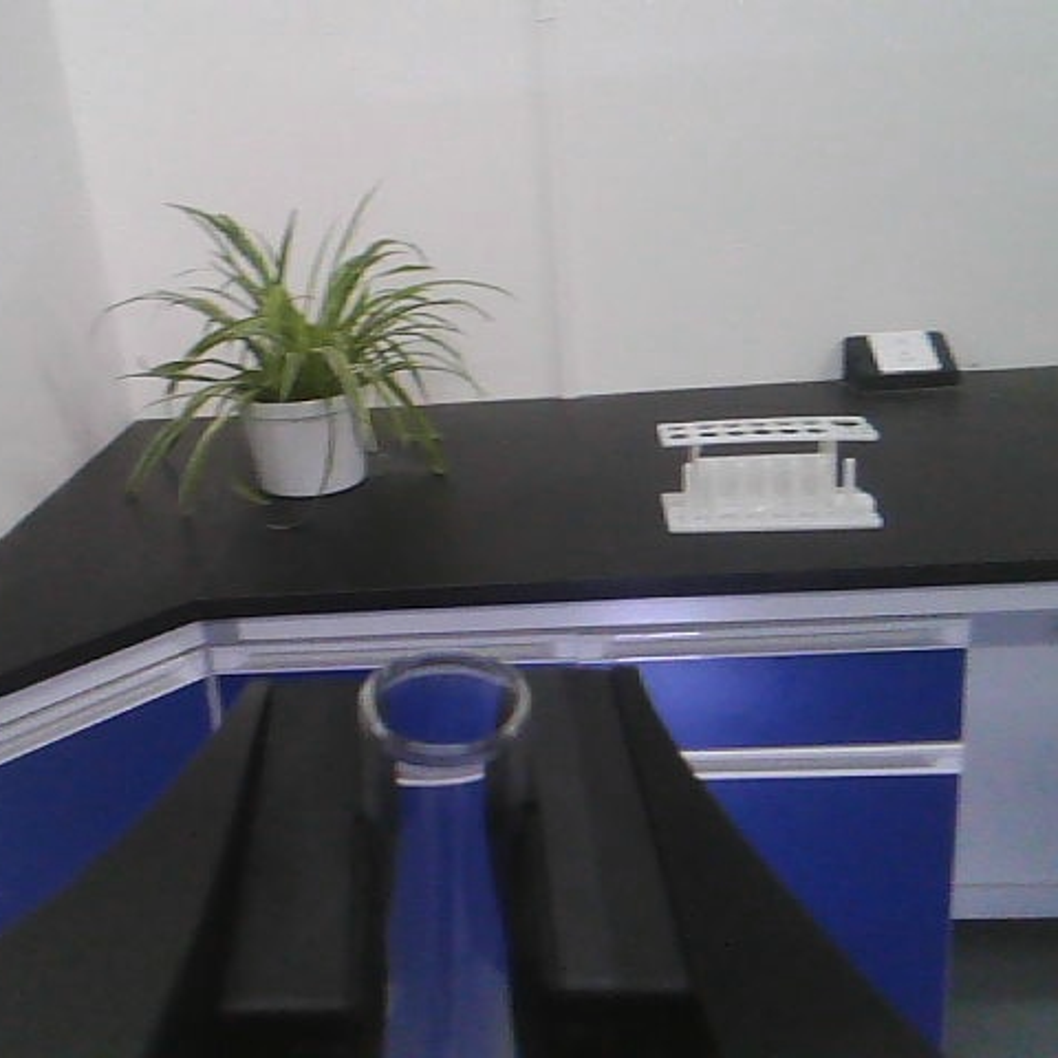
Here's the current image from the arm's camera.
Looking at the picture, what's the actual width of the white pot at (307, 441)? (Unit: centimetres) Approx. 13.8 cm
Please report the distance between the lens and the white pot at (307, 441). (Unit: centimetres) Approx. 134.2 cm
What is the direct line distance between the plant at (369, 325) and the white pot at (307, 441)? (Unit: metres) Approx. 0.170 m
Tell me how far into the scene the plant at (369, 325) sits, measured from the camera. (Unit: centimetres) Approx. 137.5 cm
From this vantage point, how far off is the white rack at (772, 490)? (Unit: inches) Approx. 47.1 in
